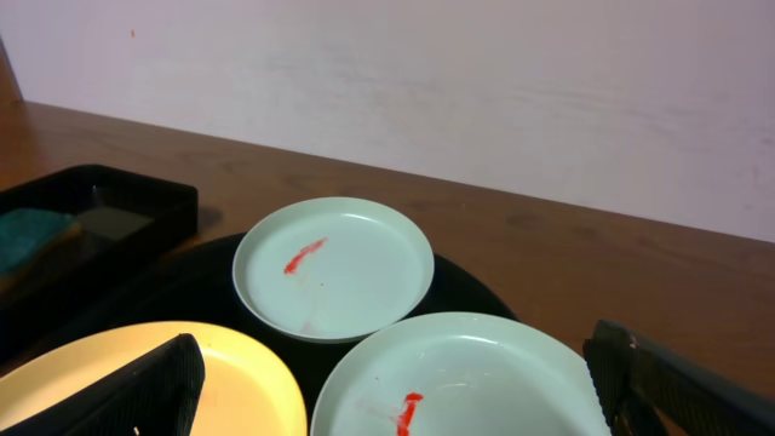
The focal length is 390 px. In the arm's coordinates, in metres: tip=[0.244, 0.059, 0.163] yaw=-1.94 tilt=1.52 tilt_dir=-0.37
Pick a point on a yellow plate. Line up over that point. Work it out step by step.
Yellow plate: pixel (248, 394)
Going straight down, the gripper lands: below the picture
Error right in the picture ≈ -0.081 m
Error up in the picture ≈ 0.110 m
Picture right, in the arm's axes = (cos(yaw), sin(yaw)) = (cos(-1.94), sin(-1.94)) = (-0.361, -0.933)
Picture up, in the arm's axes = (-sin(yaw), cos(yaw)) = (0.933, -0.361)
Move = error right × picture right + error up × picture up = -0.081 × (-0.361, -0.933) + 0.110 × (0.933, -0.361) = (0.132, 0.036) m
Target = tip + move = (0.244, 0.059) + (0.132, 0.036) = (0.376, 0.095) m
Length of the move = √(0.132² + 0.036²) = 0.137 m
Already lined up (within 0.02 m)? 0.137 ≥ 0.02, so no
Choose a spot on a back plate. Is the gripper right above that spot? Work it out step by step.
Back plate: pixel (333, 267)
Going straight down, the gripper lands: below the picture
Error right in the picture ≈ -0.041 m
Error up in the picture ≈ 0.248 m
Picture right, in the arm's axes = (cos(yaw), sin(yaw)) = (cos(-1.94), sin(-1.94)) = (-0.361, -0.933)
Picture up, in the arm's axes = (-sin(yaw), cos(yaw)) = (0.933, -0.361)
Move = error right × picture right + error up × picture up = -0.041 × (-0.361, -0.933) + 0.248 × (0.933, -0.361) = (0.246, -0.051) m
Target = tip + move = (0.244, 0.059) + (0.246, -0.051) = (0.490, 0.008) m
Length of the move = √(0.246² + (-0.051)²) = 0.251 m
Lined up (within 0.02 m)? 0.251 ≥ 0.02, so no
